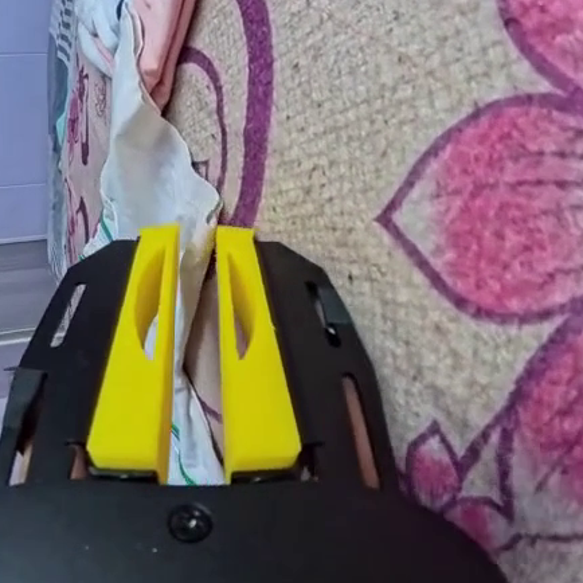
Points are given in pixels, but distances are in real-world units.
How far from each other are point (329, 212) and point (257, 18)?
8.5 centimetres

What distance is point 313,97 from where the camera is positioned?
111mm

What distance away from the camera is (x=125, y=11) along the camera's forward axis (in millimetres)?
169

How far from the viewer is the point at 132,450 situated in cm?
6.1

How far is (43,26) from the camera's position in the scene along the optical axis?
827mm

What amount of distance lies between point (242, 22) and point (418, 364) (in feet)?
0.465

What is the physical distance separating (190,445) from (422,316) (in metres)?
0.192

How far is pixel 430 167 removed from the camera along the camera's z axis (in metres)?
0.084

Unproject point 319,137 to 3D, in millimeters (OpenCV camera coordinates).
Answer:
(10, -47, 113)

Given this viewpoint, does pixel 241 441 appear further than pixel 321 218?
No

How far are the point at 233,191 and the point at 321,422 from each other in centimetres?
11.6

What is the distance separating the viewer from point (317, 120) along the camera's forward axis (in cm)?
11.2

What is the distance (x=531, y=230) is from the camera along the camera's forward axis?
0.068 meters

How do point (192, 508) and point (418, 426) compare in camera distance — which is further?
point (418, 426)

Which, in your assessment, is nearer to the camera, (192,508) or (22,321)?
(192,508)

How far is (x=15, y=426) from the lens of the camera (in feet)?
0.189

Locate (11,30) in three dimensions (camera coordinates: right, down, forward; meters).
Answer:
(-0.853, -0.820, 0.774)

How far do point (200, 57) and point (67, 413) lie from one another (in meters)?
0.170

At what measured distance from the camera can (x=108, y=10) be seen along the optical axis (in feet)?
0.685

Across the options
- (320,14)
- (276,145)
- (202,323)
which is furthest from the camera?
(202,323)

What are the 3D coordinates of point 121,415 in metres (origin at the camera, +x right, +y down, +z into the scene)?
(-0.031, 0.024, 0.065)

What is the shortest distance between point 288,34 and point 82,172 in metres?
0.485

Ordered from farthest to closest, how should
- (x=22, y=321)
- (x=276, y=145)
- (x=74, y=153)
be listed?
(x=22, y=321)
(x=74, y=153)
(x=276, y=145)
